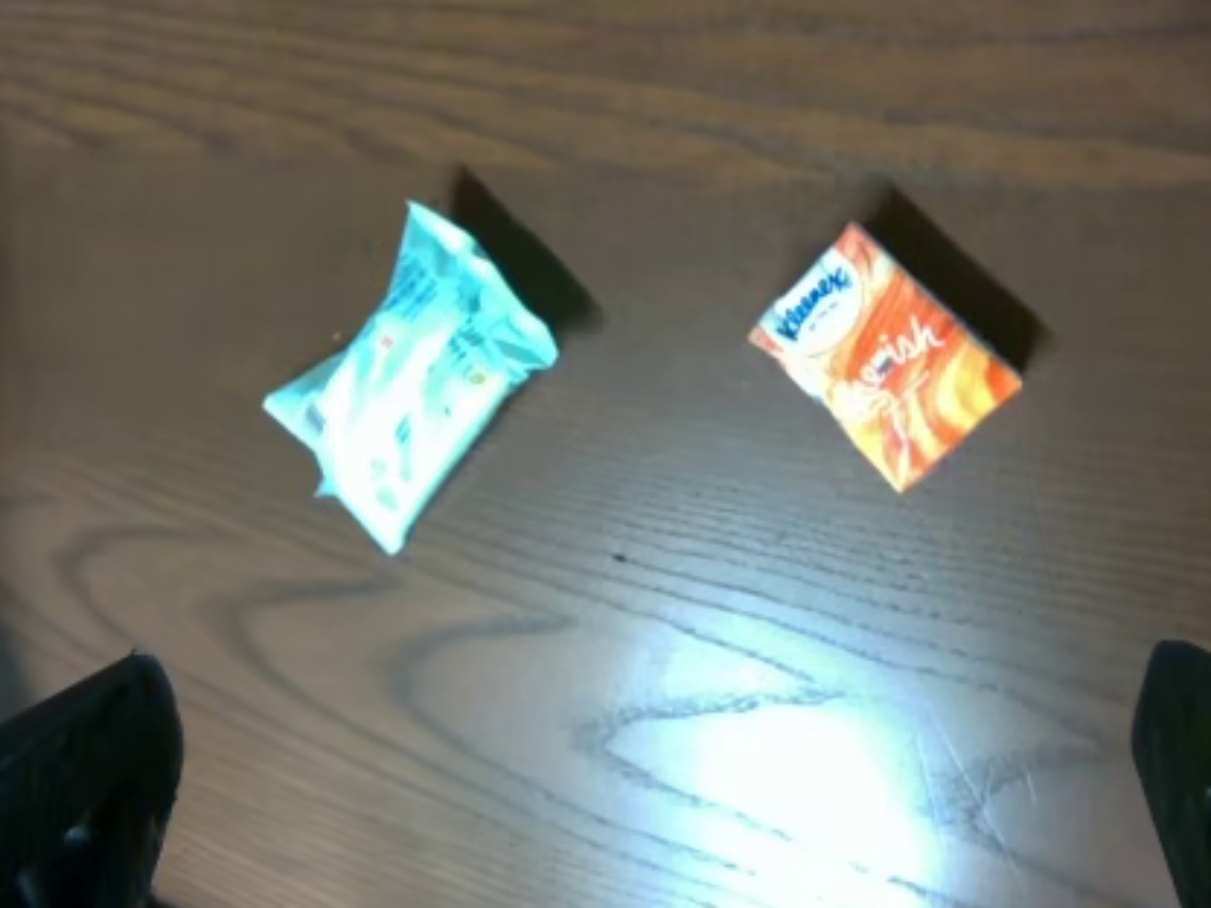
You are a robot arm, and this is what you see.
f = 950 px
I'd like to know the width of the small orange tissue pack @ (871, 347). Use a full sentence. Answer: The real-world width of the small orange tissue pack @ (871, 347) is close to 47 millimetres.
